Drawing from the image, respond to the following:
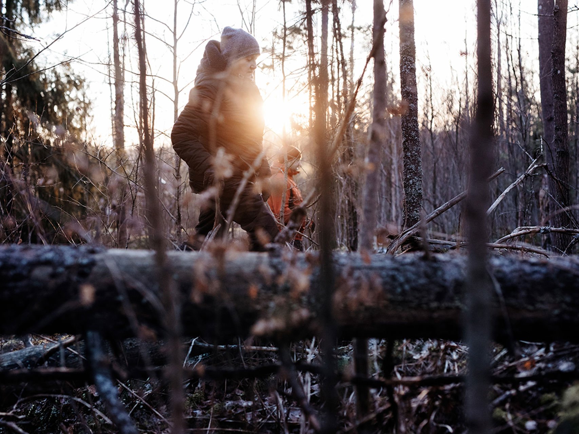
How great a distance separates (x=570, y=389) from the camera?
5.47ft

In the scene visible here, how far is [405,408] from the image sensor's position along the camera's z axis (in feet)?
6.28

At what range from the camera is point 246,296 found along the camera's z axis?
1.61 metres

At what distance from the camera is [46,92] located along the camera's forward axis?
8.02 m

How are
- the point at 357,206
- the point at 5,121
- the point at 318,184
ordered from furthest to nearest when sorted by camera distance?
1. the point at 5,121
2. the point at 357,206
3. the point at 318,184

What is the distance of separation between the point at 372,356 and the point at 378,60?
1.68 m

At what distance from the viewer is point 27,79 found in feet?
25.5

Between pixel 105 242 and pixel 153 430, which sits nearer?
pixel 153 430

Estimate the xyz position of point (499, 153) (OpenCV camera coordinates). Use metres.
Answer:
(4.89, -1.49, 10.16)

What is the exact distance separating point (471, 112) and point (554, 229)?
7.64 m

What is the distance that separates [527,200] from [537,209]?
3.39m

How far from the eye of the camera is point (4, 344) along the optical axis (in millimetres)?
4426

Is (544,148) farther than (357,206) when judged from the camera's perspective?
Yes

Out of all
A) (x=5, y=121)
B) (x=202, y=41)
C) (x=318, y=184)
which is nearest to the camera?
(x=318, y=184)

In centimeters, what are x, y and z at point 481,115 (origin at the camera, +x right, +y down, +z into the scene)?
(48, -26, 110)

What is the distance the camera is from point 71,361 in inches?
127

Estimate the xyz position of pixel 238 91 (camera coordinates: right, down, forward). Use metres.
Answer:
(-0.38, -0.94, 3.22)

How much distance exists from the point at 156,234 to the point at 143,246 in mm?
6564

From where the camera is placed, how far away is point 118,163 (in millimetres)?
4823

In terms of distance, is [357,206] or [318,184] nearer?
[318,184]

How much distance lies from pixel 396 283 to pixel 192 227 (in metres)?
5.31

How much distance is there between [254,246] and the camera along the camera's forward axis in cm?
327

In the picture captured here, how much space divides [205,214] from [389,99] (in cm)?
933
